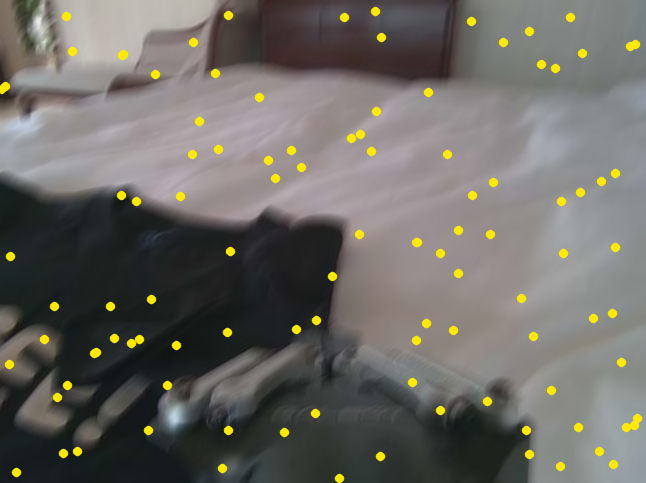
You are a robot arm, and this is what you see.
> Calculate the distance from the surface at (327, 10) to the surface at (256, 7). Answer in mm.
437 millimetres.
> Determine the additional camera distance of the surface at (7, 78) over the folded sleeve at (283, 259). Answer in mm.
3978 millimetres.
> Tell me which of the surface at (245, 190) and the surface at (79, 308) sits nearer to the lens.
The surface at (79, 308).
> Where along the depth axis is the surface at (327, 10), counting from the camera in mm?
2732 millimetres.
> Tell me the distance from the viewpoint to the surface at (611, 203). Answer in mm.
498 millimetres.
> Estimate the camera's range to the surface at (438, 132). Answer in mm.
786 millimetres.
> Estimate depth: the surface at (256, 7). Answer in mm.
2801 millimetres.
